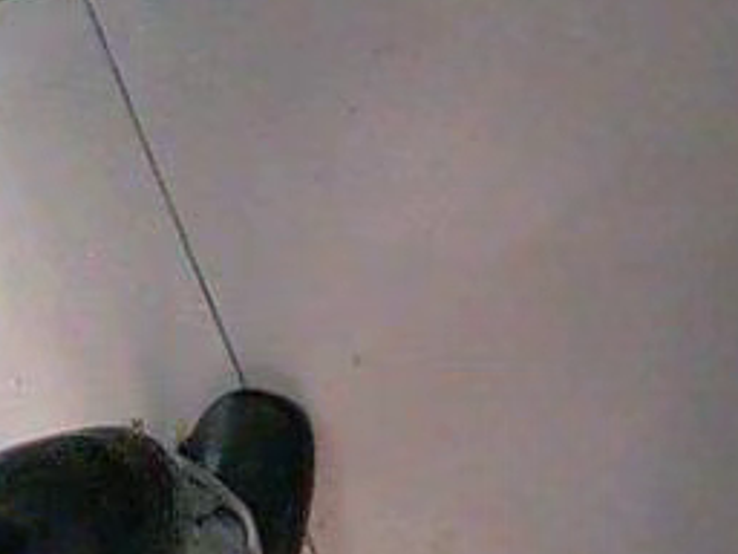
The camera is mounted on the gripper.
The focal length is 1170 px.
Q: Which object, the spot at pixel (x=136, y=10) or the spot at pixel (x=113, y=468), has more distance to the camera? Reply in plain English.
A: Looks like the spot at pixel (x=136, y=10).
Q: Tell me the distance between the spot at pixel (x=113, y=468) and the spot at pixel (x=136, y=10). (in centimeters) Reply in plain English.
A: Close to 58.5 centimeters.
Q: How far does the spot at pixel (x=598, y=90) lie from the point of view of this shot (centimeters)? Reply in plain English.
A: Depth: 63.9 centimeters.
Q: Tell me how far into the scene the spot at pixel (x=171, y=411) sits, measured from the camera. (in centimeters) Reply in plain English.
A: Around 62.8 centimeters.
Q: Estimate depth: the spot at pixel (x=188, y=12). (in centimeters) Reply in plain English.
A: 64.6 centimeters from the camera.
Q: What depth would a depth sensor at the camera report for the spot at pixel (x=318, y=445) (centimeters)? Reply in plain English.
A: I'd say 62.6 centimeters.
